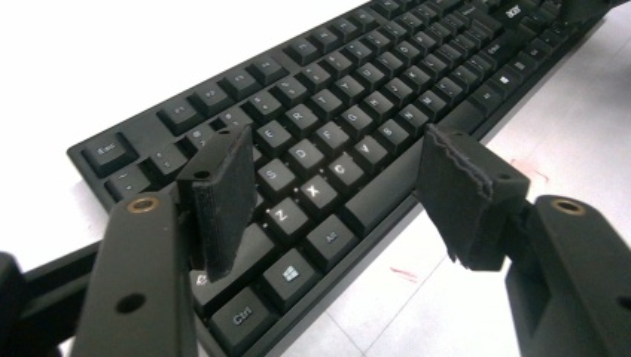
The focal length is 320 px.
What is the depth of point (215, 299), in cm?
12.2
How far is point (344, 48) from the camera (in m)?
0.204
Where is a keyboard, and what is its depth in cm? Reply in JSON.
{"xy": [407, 64], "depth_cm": 20.8}
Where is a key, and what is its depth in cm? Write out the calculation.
Pixel: (244, 319)
Endpoints: (225, 304), (255, 339)
Size in the image = sqrt((255 - 225)^2 + (339 - 304)^2) = 46 px
Physical size ≈ 1.7 cm
Depth = focal length * physical size / size in the image = 320 * 1.7 / 46 = 11.8 cm
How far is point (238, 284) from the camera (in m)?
0.128
